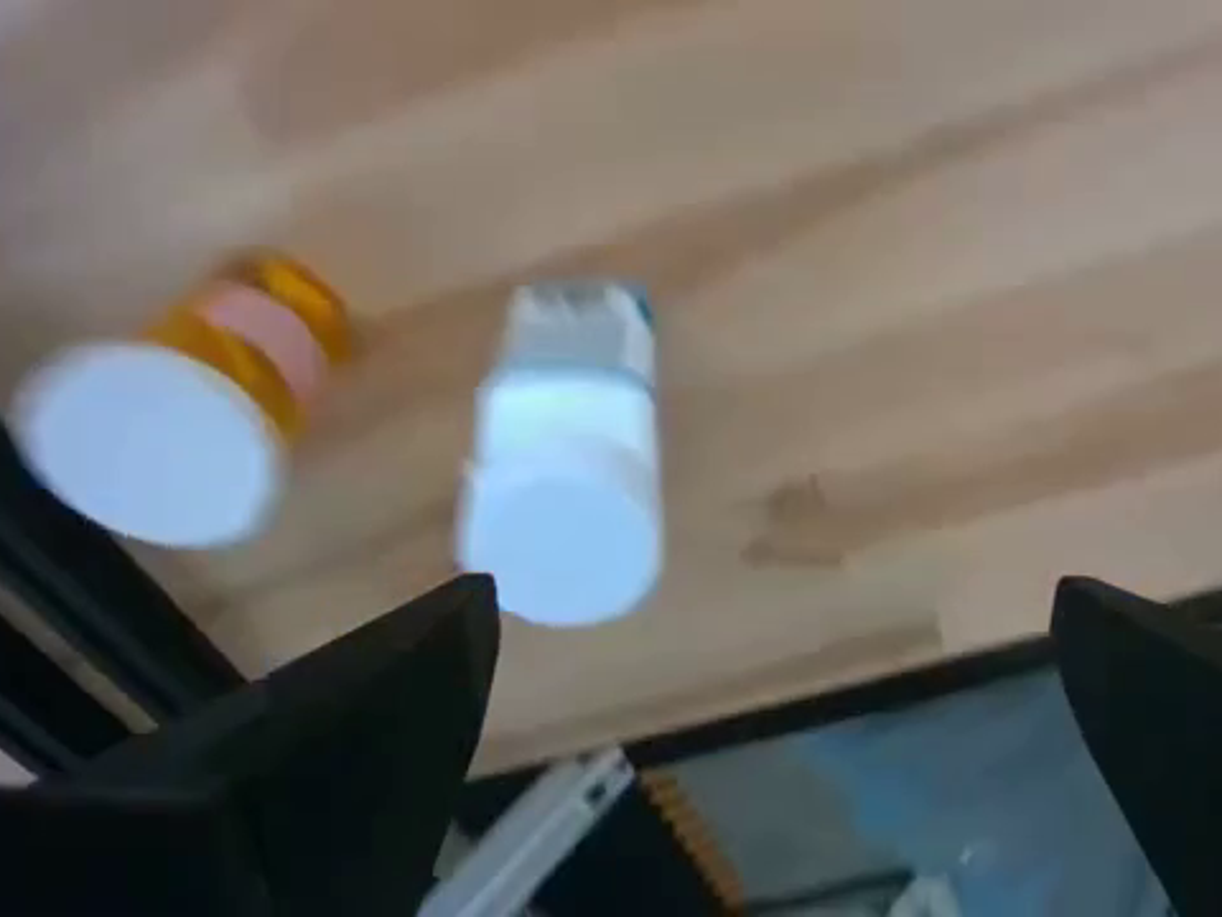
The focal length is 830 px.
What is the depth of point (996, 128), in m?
0.19
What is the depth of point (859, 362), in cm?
22.8
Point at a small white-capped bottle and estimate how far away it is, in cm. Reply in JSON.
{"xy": [558, 497], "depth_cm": 15.2}
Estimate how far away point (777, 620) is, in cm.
28.3
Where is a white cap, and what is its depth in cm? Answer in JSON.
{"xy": [151, 447], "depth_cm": 15.8}
